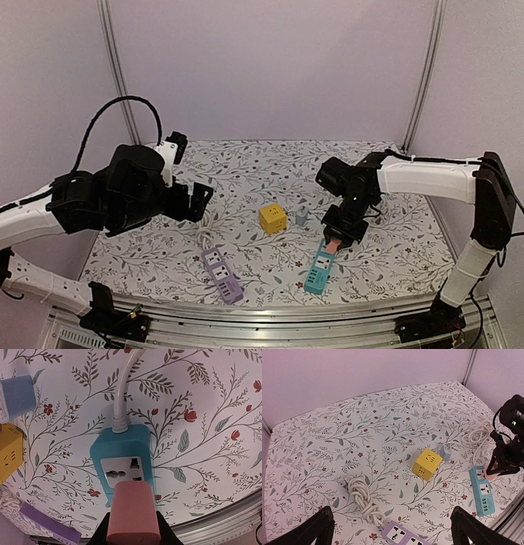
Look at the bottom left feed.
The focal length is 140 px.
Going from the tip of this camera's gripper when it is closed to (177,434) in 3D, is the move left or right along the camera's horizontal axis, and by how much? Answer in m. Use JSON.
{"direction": "right", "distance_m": 0.041}

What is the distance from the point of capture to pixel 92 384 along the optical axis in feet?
0.370

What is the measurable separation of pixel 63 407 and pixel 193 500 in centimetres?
19.4

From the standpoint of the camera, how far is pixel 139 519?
6.4 cm

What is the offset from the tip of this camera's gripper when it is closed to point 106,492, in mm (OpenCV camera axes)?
(-27, -7, 39)

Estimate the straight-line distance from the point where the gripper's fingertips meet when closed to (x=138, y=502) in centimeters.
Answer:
2.8

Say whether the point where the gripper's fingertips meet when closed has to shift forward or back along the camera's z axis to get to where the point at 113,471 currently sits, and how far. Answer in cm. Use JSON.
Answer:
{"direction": "forward", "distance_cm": 2.7}

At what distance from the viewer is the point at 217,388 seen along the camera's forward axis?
99 millimetres

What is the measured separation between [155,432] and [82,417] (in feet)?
0.235

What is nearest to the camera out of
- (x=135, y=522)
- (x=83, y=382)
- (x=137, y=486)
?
(x=135, y=522)

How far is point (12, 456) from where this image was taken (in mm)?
140

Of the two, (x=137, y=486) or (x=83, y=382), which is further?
(x=83, y=382)

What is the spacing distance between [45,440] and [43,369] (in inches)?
3.32

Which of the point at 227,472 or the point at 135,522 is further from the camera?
the point at 227,472

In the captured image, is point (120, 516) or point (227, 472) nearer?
point (120, 516)

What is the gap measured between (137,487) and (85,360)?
0.112m

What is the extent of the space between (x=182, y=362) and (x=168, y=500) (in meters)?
0.159

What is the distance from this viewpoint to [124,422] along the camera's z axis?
4.47 inches

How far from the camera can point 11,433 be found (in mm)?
135

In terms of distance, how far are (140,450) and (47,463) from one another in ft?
0.459

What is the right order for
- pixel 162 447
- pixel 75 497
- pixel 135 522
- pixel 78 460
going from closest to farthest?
pixel 135 522
pixel 162 447
pixel 78 460
pixel 75 497

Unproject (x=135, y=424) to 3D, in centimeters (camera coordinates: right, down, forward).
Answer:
(0.3, -1.9, 12.5)

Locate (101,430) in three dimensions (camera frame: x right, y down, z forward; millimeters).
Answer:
(-29, -16, 133)

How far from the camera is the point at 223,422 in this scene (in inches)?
4.43

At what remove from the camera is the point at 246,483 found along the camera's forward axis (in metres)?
0.143

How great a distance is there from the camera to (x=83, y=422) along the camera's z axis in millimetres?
132

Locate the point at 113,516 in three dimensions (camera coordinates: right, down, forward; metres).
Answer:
(-0.010, 0.037, 0.067)
